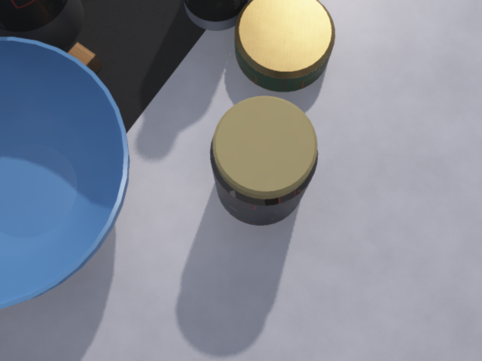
Checking: how far is the can @ 283,43 from the jar @ 263,159 (centimeters)? Format: JSON
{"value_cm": 14.2}
Distance between point 46,189 and point 299,8 please
In centimeters, please. Format: JSON
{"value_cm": 26.0}
Which is more close to camera, the jar @ 263,159 or the can @ 283,43? Format: JSON
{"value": "jar"}
